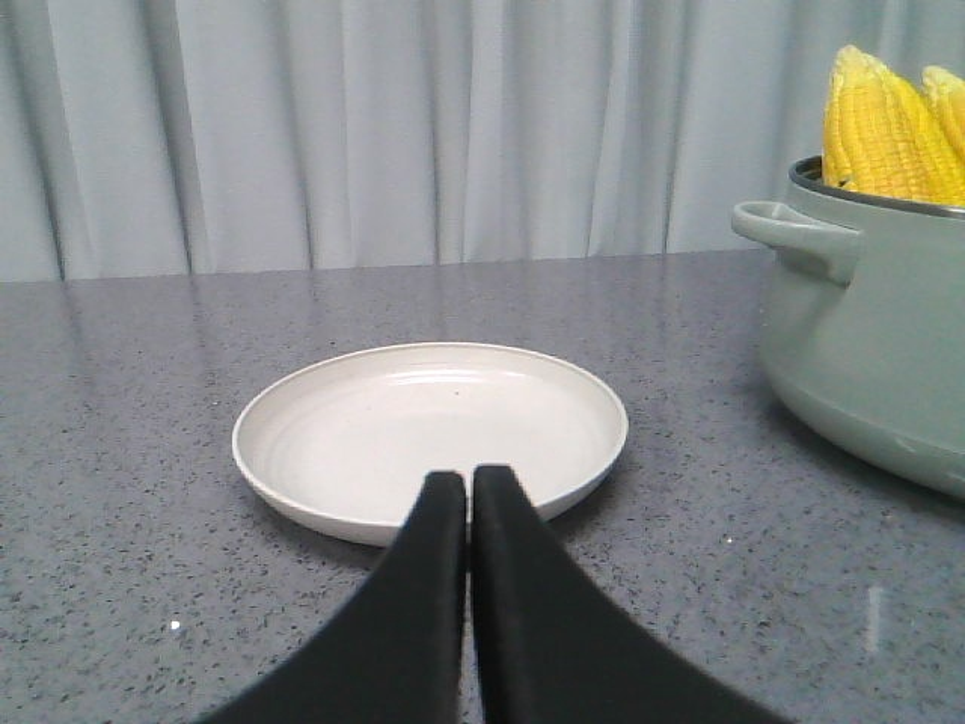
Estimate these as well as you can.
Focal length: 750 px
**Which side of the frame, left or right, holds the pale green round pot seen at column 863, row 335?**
right

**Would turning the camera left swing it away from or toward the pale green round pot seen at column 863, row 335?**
away from

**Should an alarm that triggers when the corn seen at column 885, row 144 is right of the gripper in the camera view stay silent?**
no

